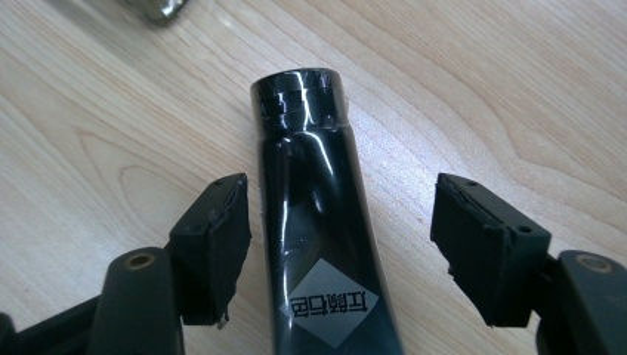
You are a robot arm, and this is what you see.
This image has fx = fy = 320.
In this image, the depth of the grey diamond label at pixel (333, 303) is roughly 4.0 in.
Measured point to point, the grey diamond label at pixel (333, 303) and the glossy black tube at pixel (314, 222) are 1.0 in apart.
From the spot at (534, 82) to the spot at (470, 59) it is 1.3 in.
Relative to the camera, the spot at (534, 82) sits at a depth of 6.1 in.
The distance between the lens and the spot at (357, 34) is 6.2 in.
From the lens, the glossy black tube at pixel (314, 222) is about 4.2 in away.
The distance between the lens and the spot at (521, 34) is 6.2 in.
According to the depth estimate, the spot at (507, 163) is 6.0 in from the camera.
